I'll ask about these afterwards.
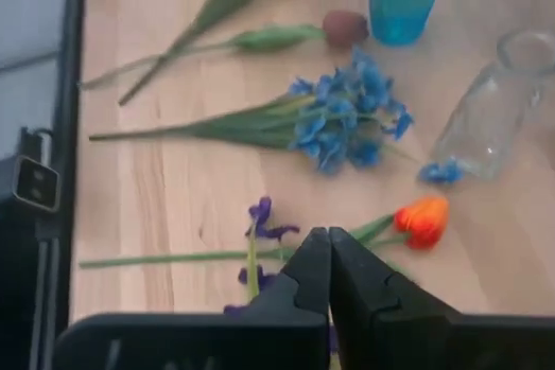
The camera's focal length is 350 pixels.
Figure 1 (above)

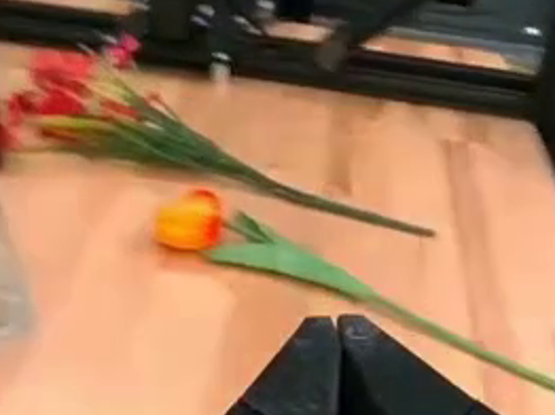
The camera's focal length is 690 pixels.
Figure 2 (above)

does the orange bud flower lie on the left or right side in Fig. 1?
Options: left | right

right

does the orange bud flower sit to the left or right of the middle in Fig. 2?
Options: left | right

left

